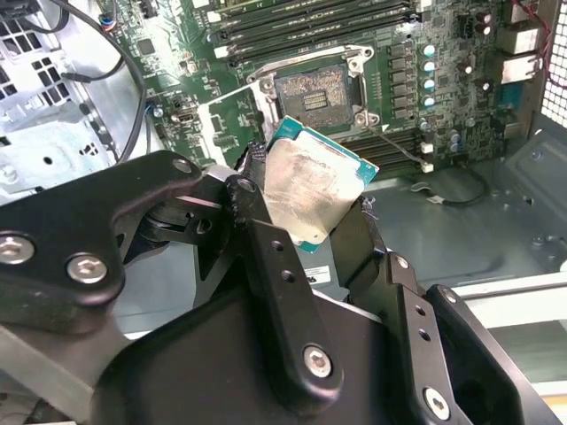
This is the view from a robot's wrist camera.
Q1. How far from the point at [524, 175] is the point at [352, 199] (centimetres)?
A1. 18.5

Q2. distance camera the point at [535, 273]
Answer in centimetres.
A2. 21.4

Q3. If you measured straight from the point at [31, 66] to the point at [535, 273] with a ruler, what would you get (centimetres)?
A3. 38.2

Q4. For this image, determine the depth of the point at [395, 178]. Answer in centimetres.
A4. 33.8

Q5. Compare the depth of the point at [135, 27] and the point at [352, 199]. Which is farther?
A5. point at [135, 27]

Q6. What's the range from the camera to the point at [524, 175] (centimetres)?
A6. 25.6

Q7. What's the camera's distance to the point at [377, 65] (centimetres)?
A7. 27.8

